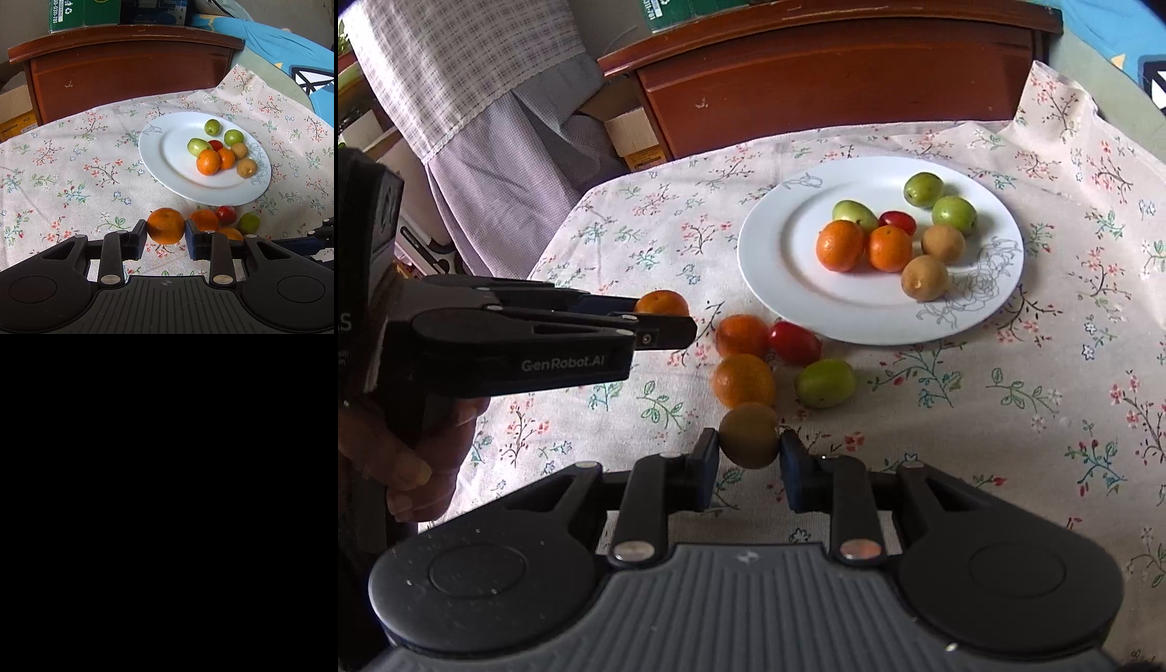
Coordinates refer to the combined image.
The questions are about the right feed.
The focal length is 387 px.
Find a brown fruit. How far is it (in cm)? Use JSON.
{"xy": [748, 435], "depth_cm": 13.7}
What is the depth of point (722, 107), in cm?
36.6
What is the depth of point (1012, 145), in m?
0.278
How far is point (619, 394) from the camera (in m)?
0.240
